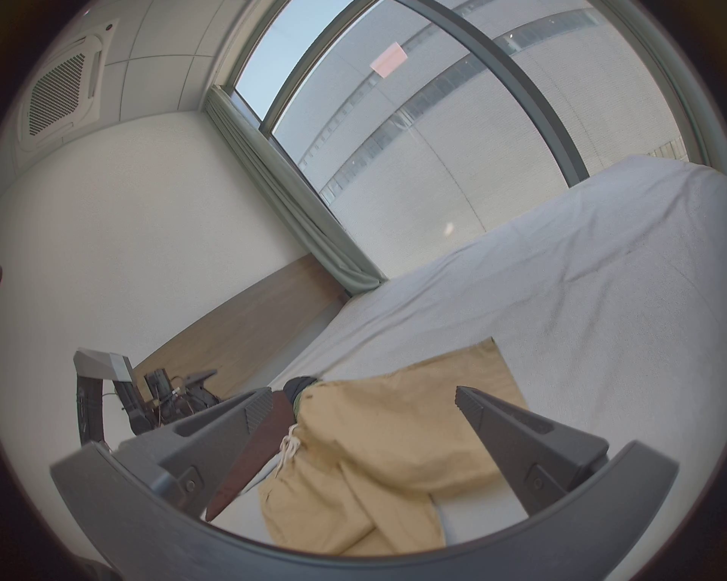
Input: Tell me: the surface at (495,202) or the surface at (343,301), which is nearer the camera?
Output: the surface at (495,202)
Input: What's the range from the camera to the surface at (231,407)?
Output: 6.1 cm
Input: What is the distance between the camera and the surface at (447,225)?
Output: 106.6 cm
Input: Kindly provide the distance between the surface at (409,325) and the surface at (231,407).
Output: 54.7 cm
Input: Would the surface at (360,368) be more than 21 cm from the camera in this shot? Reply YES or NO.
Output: YES
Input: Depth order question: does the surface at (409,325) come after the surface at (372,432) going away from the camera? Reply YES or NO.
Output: YES
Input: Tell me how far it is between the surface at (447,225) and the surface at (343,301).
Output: 88.8 cm
